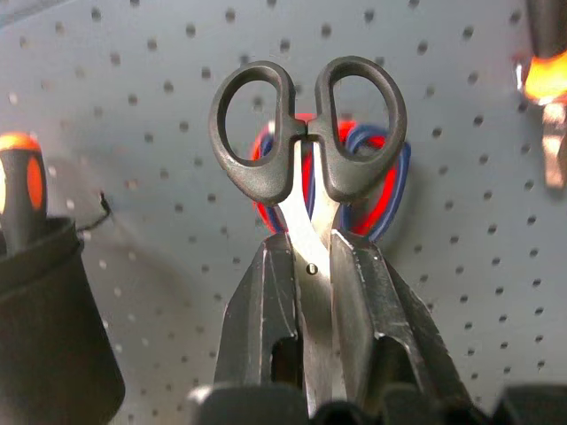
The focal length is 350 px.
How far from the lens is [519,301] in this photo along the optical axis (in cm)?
27.5

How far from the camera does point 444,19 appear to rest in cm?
20.6

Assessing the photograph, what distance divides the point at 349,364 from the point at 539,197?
0.240 meters

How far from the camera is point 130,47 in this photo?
223 millimetres

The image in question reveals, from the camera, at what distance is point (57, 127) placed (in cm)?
24.5

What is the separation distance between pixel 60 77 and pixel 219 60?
0.111 m

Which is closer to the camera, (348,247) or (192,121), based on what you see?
(348,247)

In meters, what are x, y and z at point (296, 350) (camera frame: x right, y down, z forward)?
(0.002, 0.024, 0.063)

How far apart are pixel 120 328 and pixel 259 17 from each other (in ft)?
0.891

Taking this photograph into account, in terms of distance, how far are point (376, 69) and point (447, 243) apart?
188 mm

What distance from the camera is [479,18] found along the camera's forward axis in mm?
205

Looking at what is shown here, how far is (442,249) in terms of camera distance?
0.258m

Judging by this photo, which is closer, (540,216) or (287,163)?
(287,163)

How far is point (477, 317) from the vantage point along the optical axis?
28.2 cm

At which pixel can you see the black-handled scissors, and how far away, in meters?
(309,132), 0.101 meters

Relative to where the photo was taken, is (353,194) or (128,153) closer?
(353,194)

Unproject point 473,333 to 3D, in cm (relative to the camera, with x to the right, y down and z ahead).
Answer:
(15.8, 9.9, 28.9)

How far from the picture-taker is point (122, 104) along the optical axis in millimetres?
236
